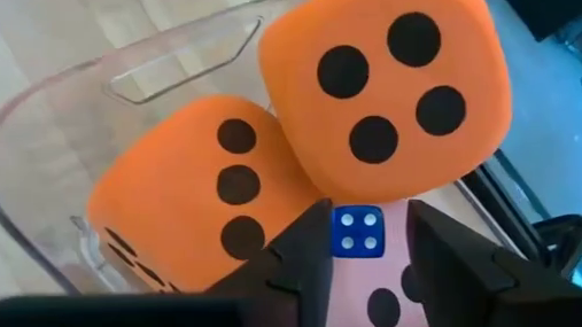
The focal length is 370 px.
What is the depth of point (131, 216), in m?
0.134
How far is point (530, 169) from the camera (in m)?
1.866
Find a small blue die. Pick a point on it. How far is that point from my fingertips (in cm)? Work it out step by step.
Where the fingertips would meet: pixel (375, 215), depth ≈ 10.9 cm
Small blue die: pixel (357, 232), depth ≈ 10.2 cm
Forward = object depth − fingertip depth = 10.2 − 10.9 = -0.7 cm
Right of the fingertips ≈ -0.6 cm
Down from the fingertips ≈ 0.3 cm
Straight-line distance = √(forward² + right² + down²) = √((-0.7)² + (-0.6)² + 0.3²) = 1.0 cm
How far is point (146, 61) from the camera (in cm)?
24.4
